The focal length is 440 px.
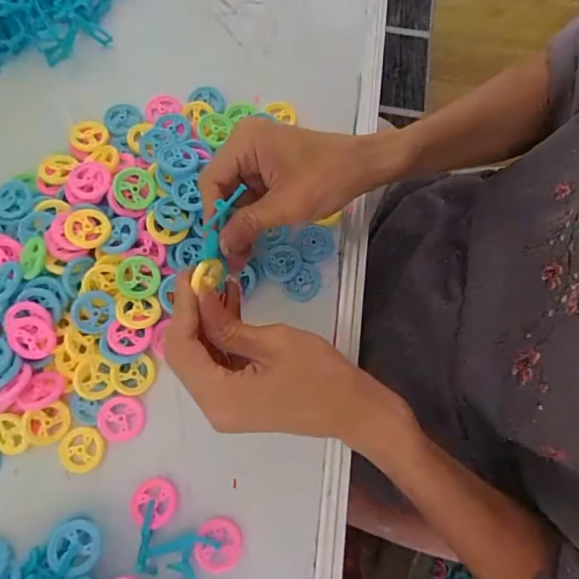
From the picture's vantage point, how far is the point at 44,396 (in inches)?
11.56

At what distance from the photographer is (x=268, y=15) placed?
0.399 meters

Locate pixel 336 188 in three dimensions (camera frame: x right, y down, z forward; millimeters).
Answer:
(28, -61, 268)

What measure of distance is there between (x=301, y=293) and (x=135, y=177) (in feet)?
0.484

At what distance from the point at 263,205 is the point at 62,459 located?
8.57 inches

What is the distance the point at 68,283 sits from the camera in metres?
0.309

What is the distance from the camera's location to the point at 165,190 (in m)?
0.330

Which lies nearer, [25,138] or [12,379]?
[12,379]

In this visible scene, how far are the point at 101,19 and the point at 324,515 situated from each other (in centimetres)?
44.0

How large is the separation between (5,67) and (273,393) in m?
0.367

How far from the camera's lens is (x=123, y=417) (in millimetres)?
304

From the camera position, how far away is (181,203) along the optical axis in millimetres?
327

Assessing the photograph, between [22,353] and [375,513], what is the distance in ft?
1.289

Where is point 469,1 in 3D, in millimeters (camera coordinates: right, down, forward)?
(433, -693, 1071)

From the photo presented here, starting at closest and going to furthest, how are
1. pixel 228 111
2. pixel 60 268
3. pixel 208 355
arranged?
pixel 208 355 → pixel 60 268 → pixel 228 111

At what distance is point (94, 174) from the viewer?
0.324 m

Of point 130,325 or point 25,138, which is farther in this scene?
point 25,138

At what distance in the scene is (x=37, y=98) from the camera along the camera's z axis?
0.388 meters

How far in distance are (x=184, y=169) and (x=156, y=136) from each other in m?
0.043

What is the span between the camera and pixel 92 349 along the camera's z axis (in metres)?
0.308

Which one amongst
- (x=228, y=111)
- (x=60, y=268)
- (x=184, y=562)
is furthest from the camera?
(x=228, y=111)

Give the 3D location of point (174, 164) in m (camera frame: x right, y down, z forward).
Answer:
(-0.085, -0.092, 0.326)

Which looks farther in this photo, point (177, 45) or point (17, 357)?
point (177, 45)
